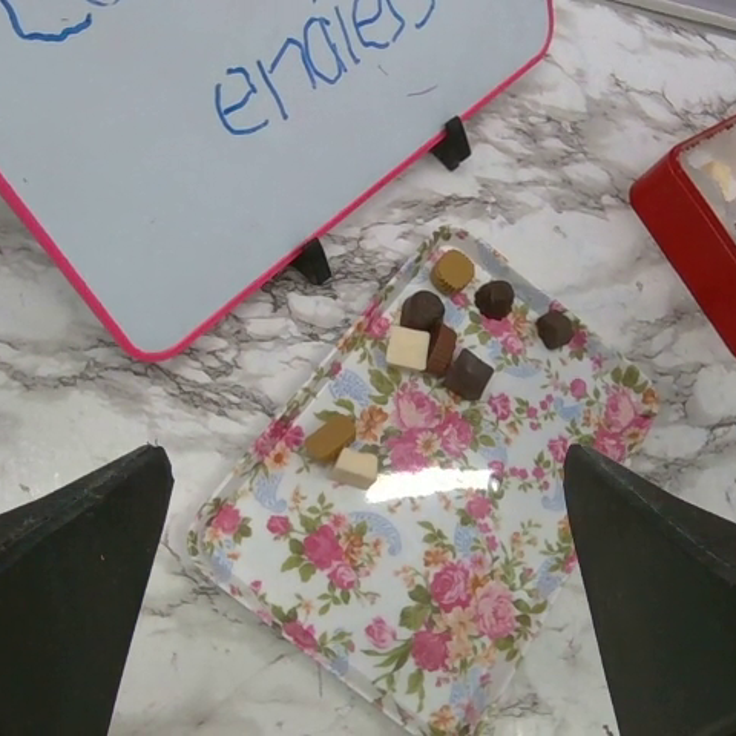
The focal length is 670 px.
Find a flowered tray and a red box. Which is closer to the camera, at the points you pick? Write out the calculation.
Flowered tray: pixel (402, 574), depth ≈ 42.0 cm
Red box: pixel (686, 229), depth ≈ 52.5 cm
Compare the depths: 42.0 < 52.5
Closer to the camera: flowered tray
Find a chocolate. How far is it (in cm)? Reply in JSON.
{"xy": [492, 299], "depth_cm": 47.5}
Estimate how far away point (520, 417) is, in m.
0.471
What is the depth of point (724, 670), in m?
0.078
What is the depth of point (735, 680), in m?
0.076
